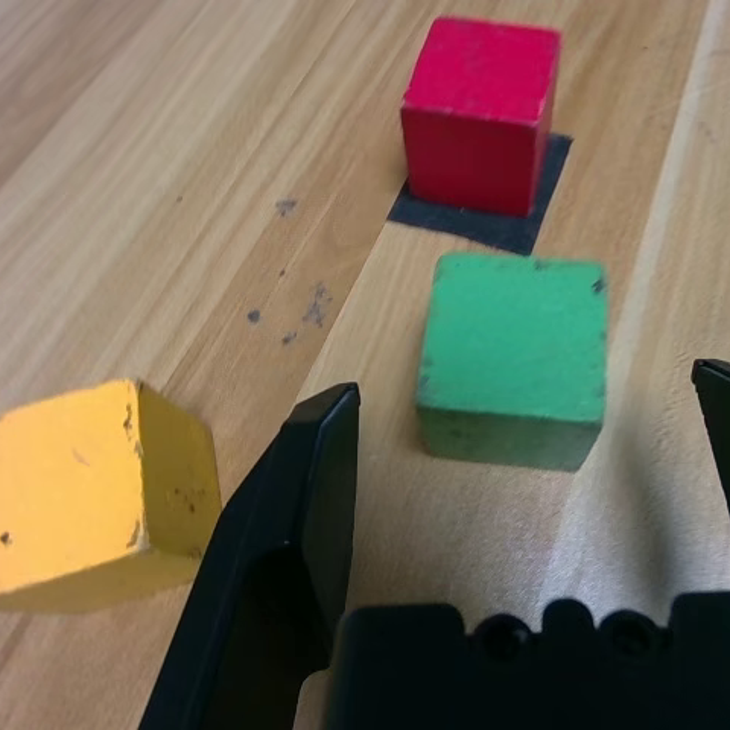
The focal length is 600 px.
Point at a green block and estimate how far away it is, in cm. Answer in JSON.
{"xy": [513, 358], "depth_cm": 13.1}
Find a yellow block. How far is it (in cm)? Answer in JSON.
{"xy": [95, 501], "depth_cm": 12.1}
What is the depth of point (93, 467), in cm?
12.4
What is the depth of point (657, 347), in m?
0.175
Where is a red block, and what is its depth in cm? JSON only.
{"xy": [476, 113], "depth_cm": 16.4}
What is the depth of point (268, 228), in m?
0.198
